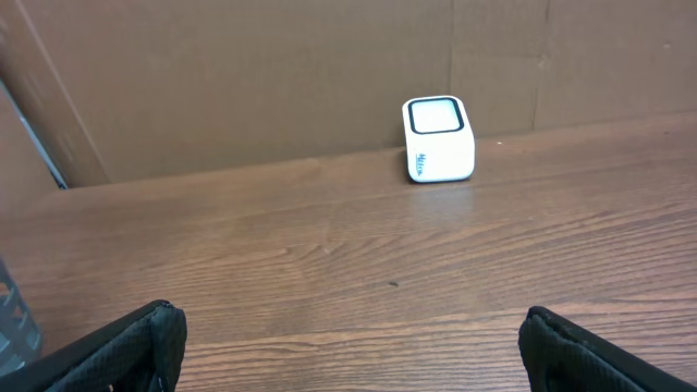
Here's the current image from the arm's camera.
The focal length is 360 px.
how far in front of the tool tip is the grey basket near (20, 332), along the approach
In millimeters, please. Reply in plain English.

Only counting the approach direction, the grey basket near (20, 332) is forward of the fingertip plane by 102 mm.

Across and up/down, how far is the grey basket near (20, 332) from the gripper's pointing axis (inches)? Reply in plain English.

The sideways and vertical offset from the gripper's axis to the grey basket near (20, 332) is 8.8 in left and 4.5 in down.

